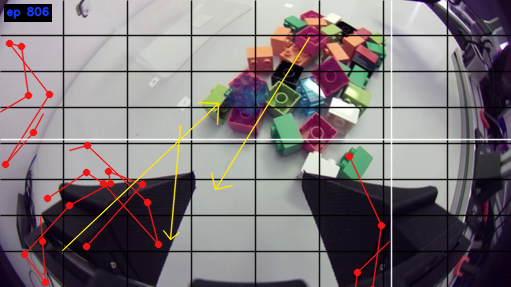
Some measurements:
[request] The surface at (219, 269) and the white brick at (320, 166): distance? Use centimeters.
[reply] 14.8 centimetres
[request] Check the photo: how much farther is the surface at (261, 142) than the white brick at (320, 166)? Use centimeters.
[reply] 4.9 centimetres
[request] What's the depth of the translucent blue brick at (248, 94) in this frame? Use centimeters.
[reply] 16.9 centimetres
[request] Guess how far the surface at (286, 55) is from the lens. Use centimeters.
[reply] 21.3 centimetres
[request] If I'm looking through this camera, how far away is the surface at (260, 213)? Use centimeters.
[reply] 16.6 centimetres
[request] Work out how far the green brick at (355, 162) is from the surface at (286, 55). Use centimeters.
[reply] 15.0 centimetres
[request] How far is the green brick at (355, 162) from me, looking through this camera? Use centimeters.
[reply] 14.2 centimetres
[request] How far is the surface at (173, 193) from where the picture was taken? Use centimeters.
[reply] 7.7 centimetres
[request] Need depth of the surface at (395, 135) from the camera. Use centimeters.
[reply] 17.2 centimetres
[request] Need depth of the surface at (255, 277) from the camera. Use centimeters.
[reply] 13.9 centimetres
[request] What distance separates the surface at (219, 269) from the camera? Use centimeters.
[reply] 14.6 centimetres
